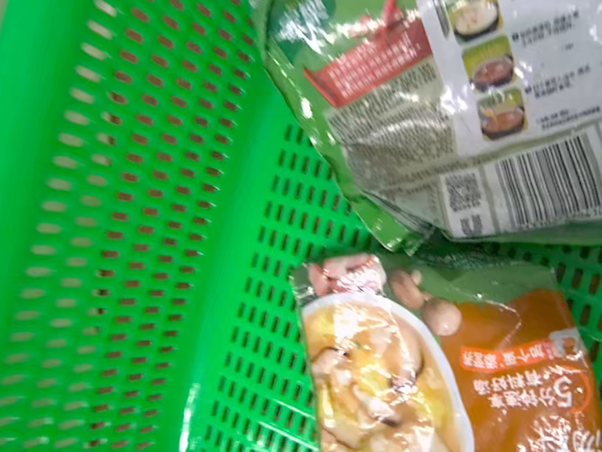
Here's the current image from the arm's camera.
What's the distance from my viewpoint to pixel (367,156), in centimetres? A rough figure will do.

Somewhere near 17cm.

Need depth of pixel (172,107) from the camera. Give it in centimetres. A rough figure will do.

I'd say 20cm.

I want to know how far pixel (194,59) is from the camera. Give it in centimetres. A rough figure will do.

Its depth is about 20cm.

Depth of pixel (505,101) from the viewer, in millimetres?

140mm from the camera.

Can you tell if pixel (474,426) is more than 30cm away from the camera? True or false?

false

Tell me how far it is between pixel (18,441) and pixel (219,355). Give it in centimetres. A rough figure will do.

I'd say 8cm.

